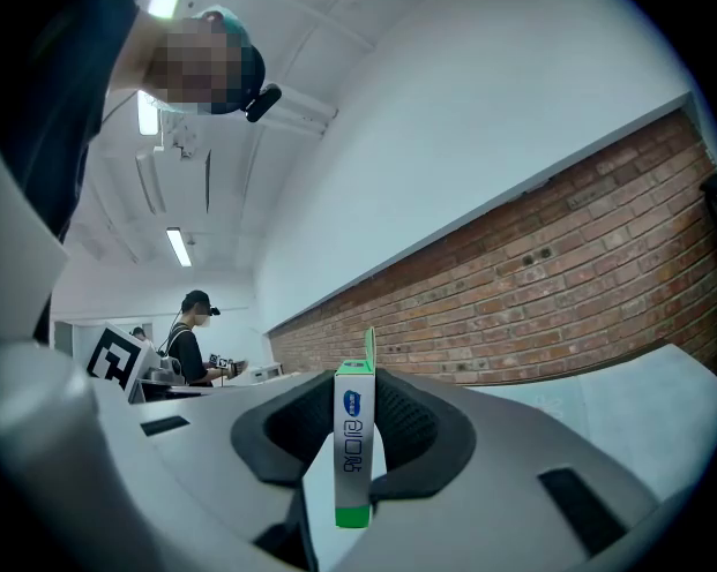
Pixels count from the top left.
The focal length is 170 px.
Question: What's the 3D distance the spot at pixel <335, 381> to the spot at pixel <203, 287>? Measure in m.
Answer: I get 4.64 metres.

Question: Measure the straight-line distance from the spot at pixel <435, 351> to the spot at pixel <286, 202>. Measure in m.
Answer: I get 2.11 metres.

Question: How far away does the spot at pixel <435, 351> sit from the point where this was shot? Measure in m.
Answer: Roughly 0.77 metres from the viewpoint.

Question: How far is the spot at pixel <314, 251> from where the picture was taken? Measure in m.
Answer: Around 1.36 metres.

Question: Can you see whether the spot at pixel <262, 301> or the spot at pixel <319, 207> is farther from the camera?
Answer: The spot at pixel <262, 301> is deeper.

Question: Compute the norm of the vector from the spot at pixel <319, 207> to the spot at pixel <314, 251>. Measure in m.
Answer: Estimated: 0.36 metres.

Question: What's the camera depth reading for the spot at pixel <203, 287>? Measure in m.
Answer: The depth is 3.17 metres.

